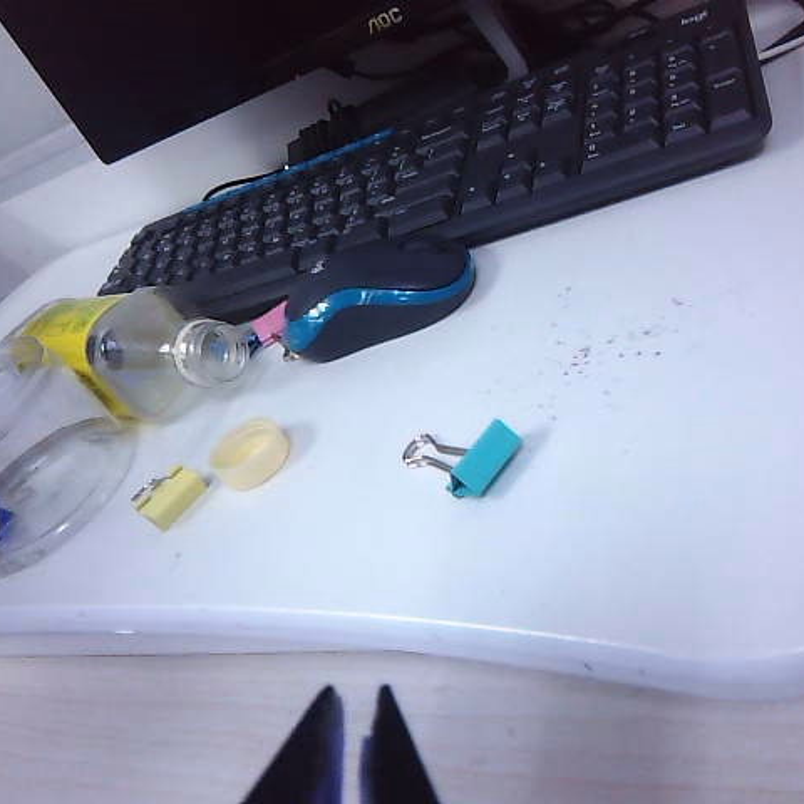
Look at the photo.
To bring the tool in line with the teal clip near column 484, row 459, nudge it right.
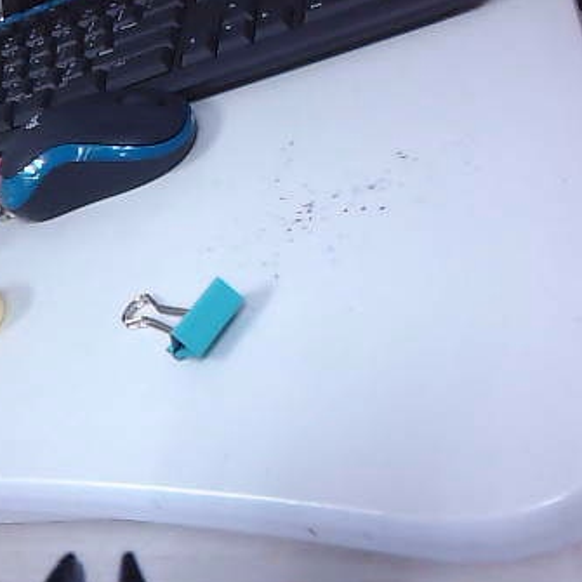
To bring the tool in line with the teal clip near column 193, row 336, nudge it right.
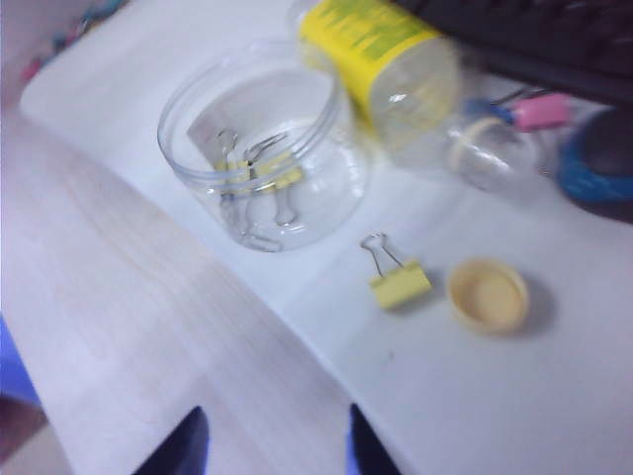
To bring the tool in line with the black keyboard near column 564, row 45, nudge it right.
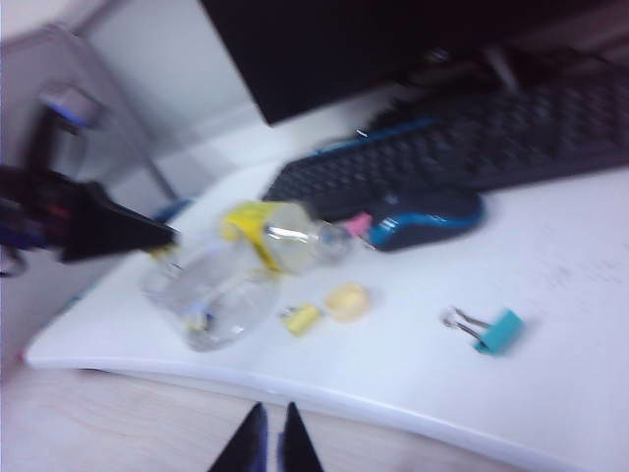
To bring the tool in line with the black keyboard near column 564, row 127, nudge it right.
